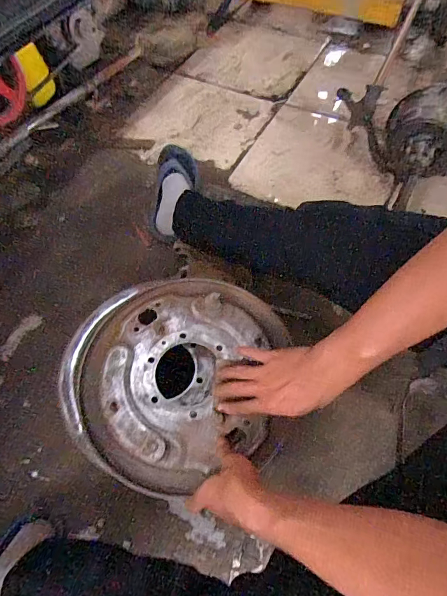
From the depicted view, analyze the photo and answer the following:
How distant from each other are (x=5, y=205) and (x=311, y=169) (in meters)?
0.78

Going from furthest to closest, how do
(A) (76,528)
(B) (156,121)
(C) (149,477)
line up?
(B) (156,121) > (A) (76,528) > (C) (149,477)

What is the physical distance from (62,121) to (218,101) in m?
0.47

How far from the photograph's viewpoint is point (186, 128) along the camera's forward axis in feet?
3.73

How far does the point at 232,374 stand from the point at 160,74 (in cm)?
115.6

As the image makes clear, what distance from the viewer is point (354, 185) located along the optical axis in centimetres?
102.4

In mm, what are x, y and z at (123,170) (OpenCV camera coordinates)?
(-272, -347, 1045)

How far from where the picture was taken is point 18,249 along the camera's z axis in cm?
90.3

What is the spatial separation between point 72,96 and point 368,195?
854mm

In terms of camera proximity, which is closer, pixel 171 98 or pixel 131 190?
pixel 131 190

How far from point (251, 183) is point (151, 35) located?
0.78 meters

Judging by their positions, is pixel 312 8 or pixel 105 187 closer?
pixel 105 187

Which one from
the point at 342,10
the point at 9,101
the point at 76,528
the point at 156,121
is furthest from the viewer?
the point at 342,10

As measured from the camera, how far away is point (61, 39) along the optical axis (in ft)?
3.29

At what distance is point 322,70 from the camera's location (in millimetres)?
1329

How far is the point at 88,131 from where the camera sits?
1069 millimetres

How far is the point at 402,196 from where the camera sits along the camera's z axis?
98.5cm

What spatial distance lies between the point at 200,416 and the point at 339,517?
9.43 inches

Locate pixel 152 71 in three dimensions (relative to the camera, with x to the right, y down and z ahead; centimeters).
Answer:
(-23.3, -74.4, 126.6)

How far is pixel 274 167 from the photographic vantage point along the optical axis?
1.05 metres

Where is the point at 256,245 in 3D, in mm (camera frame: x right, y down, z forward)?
(65, -104, 762)

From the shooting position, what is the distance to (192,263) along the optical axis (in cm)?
84.4
